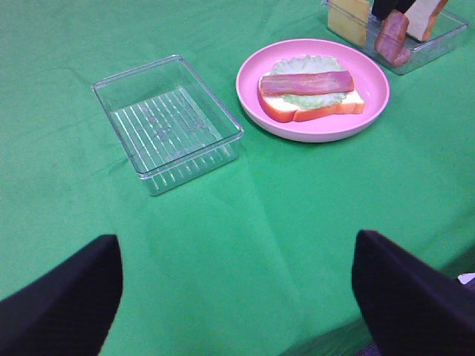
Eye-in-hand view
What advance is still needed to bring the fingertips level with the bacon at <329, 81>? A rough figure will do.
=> 0.41 meters
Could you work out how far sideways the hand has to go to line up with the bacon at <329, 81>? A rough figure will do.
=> right 0.14 meters
